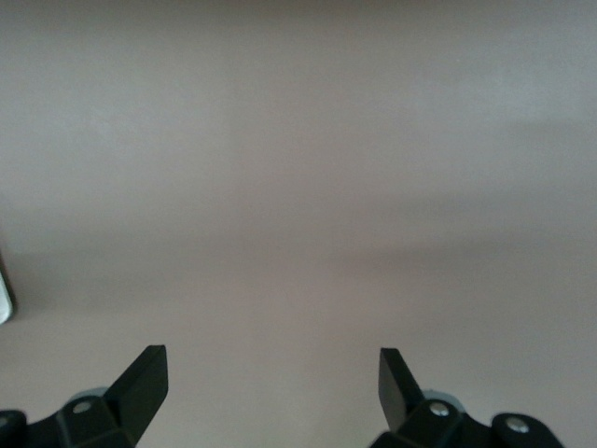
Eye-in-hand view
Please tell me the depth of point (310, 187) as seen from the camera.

57.7 centimeters

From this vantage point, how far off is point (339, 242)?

59.8 centimeters

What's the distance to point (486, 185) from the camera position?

58.5 centimeters

